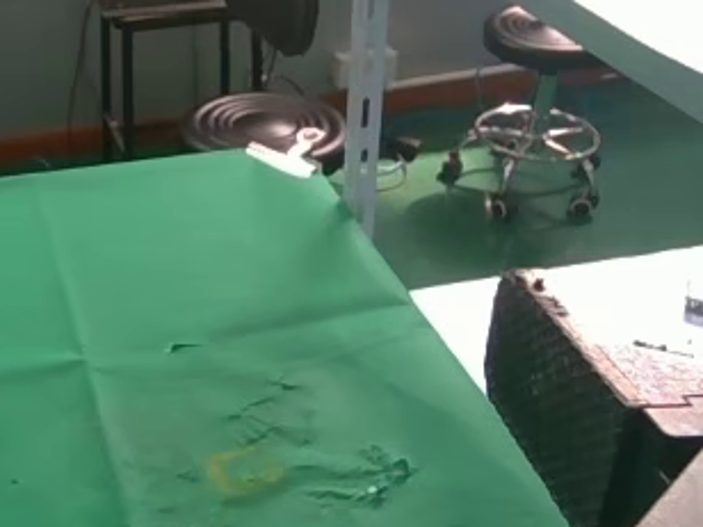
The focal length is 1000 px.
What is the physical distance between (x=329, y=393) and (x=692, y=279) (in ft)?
1.651

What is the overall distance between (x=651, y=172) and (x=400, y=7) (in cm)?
79.8

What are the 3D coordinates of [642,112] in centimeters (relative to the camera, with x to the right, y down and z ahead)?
(82.0, -44.2, 315.5)

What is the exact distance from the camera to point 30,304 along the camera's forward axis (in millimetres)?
748

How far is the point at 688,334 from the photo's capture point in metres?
0.981

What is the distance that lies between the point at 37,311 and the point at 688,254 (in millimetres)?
676

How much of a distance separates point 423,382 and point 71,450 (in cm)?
24.7

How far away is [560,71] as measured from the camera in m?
2.388

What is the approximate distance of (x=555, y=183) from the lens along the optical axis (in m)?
2.685

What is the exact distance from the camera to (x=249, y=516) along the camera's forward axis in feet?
1.962

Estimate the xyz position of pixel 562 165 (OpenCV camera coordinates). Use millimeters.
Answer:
(508, -248, 2676)

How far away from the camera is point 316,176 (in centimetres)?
94.3

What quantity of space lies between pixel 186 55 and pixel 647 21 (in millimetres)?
2126

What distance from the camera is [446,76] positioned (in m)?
3.026

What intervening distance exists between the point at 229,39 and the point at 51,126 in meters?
0.504

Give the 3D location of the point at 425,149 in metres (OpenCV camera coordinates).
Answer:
(0.186, -0.312, 2.825)

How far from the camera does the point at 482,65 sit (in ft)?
10.070

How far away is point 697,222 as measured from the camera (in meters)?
2.656
